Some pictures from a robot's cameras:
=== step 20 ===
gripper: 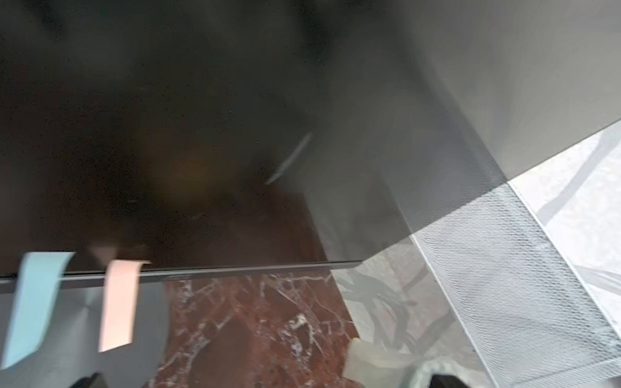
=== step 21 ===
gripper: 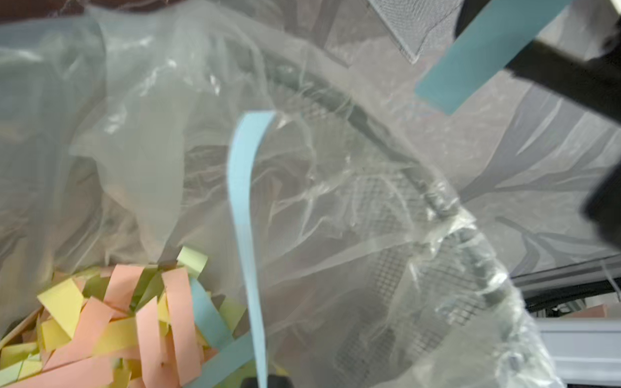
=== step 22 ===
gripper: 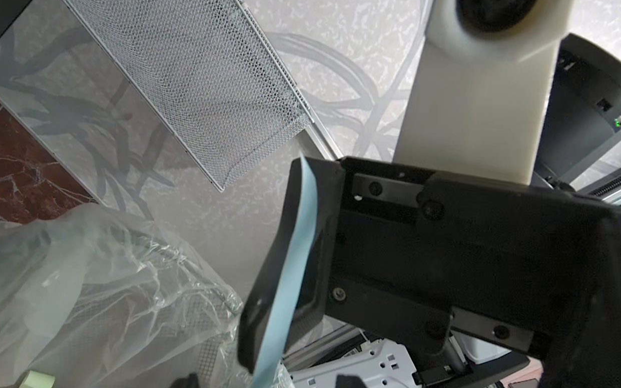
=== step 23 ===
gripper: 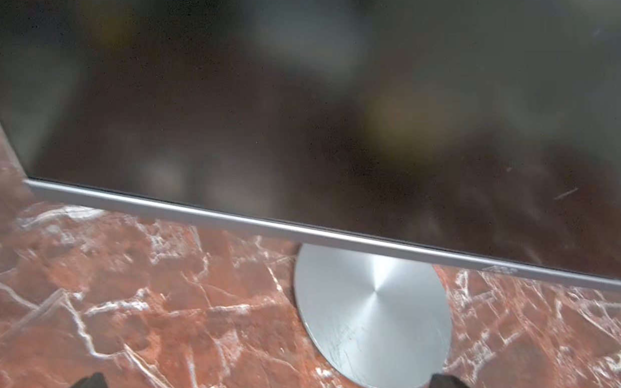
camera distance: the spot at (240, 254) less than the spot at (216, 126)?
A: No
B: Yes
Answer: A
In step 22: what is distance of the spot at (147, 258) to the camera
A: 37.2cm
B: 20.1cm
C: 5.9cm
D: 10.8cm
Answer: B
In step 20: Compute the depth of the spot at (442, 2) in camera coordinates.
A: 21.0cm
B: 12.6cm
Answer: B
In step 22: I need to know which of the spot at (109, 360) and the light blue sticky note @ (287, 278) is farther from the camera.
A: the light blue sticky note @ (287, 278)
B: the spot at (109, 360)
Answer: B
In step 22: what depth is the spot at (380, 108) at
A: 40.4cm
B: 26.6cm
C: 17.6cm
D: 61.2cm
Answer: D
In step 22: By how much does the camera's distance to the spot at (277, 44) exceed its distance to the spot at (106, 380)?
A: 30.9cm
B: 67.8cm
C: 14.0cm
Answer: A
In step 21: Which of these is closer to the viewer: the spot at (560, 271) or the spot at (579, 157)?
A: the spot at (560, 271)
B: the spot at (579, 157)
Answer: B
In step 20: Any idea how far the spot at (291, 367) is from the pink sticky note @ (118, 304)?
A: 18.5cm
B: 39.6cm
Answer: B
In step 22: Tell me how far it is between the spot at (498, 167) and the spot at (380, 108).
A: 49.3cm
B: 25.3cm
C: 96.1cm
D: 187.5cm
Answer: A
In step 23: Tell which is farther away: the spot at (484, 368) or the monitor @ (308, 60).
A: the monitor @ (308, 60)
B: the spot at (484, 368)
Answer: B
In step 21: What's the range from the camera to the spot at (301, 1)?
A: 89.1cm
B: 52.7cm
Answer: B
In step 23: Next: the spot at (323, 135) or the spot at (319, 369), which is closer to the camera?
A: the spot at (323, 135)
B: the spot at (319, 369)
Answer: A
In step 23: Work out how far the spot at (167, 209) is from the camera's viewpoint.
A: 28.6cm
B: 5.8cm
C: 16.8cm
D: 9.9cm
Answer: C
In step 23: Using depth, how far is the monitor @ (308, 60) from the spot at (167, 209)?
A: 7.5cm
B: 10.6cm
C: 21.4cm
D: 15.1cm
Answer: B
